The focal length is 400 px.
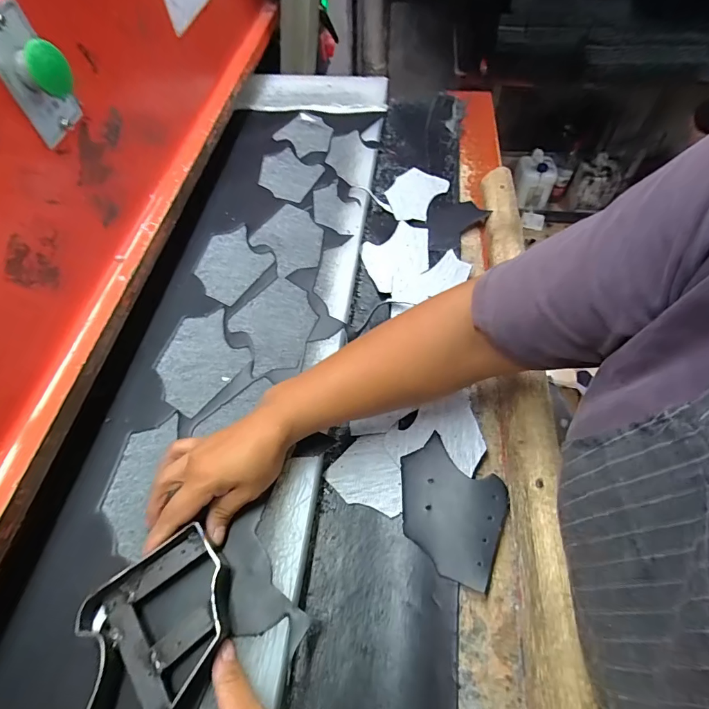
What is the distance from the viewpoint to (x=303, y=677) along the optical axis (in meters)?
0.338

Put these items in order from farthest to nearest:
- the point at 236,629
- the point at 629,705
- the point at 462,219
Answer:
the point at 462,219 → the point at 236,629 → the point at 629,705

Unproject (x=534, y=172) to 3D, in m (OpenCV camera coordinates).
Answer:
(0.841, -0.848, 1.854)

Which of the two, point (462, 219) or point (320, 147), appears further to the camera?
point (320, 147)

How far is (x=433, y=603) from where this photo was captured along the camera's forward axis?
351mm

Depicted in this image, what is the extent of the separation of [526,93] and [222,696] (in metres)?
1.905

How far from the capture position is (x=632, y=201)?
0.232 m

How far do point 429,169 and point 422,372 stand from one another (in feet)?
1.531

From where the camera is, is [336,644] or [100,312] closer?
[336,644]

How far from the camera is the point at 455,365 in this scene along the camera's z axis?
357mm

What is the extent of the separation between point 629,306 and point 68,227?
46.7 cm

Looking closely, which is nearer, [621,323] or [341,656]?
[621,323]

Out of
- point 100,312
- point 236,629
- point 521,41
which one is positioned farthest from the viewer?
point 521,41

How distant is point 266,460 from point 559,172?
82.89 inches

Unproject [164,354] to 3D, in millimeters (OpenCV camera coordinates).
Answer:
(-224, 0, 469)

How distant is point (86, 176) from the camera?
39.6 cm

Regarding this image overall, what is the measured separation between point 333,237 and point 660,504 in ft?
1.582

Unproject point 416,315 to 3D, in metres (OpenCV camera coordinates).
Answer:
(0.056, -0.036, 0.361)

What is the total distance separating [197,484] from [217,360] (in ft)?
0.561

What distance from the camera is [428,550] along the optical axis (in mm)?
375

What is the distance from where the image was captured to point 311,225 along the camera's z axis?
0.584m

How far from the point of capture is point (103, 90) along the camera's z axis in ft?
1.335

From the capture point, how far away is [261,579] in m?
0.348
